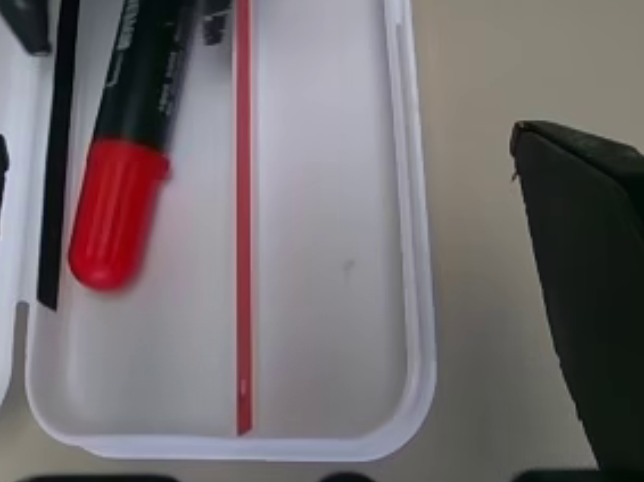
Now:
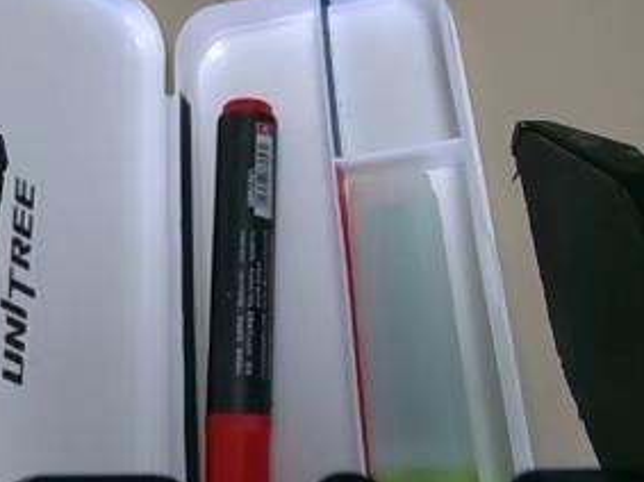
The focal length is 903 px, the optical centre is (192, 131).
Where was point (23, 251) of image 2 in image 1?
out of view
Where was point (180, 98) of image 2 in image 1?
out of view
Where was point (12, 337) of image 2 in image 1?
out of view
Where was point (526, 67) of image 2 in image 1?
out of view
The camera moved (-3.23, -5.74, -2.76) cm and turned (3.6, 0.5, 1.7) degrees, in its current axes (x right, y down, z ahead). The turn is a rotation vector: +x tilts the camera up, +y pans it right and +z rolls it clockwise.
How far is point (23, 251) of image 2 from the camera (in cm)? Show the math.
In image 1: out of view, so can't triangulate
Depth ≈ 23.3 cm
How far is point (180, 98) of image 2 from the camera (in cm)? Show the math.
In image 1: out of view, so can't triangulate
Depth ≈ 28.9 cm
